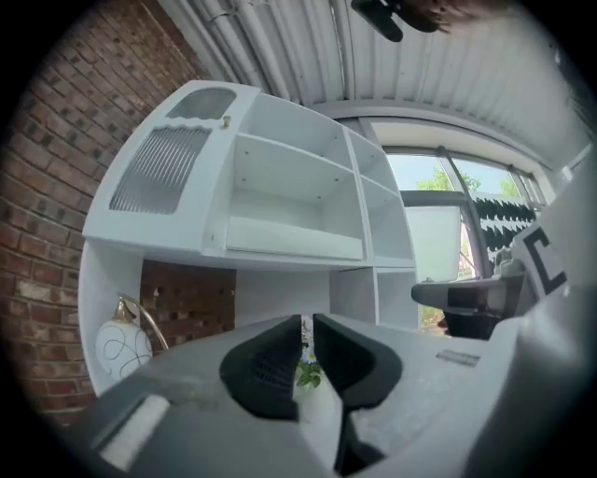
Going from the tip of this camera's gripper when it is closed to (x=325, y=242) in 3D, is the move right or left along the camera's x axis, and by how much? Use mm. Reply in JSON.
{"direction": "right", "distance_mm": 45}

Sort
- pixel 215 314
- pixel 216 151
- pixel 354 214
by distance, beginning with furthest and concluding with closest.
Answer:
pixel 215 314 → pixel 354 214 → pixel 216 151

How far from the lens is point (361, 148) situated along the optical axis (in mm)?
621

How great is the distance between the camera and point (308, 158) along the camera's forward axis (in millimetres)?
384

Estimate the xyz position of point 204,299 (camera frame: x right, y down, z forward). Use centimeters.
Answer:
(-50.3, 31.1, 62.8)

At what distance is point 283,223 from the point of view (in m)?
0.55

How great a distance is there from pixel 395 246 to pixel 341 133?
1.813ft

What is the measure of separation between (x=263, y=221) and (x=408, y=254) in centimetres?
55.5

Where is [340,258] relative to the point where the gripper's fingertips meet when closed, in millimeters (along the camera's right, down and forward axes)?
(81, -13, 197)

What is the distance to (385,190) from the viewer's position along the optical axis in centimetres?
50.6

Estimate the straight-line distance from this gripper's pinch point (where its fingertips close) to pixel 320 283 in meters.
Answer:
0.73

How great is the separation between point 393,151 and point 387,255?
1255 mm

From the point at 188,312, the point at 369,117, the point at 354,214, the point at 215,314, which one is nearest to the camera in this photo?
the point at 354,214

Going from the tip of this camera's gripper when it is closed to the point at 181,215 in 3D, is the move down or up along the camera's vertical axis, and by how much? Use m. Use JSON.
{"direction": "up", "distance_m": 0.096}

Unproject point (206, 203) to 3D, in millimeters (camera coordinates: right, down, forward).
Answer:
(-165, -66, 217)

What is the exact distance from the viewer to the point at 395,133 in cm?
103.3

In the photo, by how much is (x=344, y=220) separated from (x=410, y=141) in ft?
5.06

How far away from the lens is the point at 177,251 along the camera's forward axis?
0.19 metres

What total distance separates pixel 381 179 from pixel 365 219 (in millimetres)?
415

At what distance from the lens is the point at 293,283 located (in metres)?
0.83

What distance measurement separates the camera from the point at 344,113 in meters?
1.02

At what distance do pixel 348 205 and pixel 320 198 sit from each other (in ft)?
0.55

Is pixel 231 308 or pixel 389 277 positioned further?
pixel 231 308

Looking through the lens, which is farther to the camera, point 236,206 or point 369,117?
point 369,117

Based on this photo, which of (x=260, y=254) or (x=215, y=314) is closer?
(x=260, y=254)

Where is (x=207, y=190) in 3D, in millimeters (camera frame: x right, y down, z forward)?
(-169, -90, 222)

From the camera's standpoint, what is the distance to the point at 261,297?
83.3 cm
